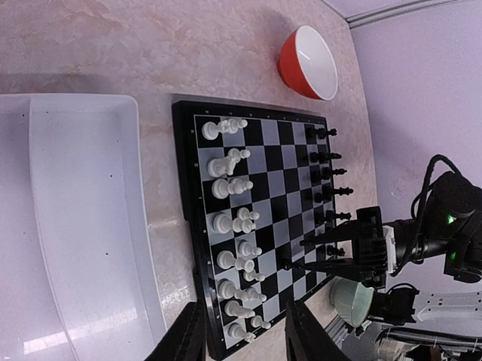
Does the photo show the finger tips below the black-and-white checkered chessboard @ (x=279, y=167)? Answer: Yes.
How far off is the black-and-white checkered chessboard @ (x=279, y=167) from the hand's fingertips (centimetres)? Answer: Roughly 25.1cm.
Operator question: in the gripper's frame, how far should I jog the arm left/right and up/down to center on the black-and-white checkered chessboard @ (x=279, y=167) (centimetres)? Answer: Right by 4.6cm, then down by 4.3cm.
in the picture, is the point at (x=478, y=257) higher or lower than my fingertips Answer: Higher.
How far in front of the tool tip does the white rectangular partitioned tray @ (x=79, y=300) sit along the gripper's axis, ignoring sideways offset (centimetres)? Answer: Roughly 5.2cm.
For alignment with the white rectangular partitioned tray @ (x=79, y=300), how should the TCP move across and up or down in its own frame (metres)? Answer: Left by 0.133m, then down by 0.076m.
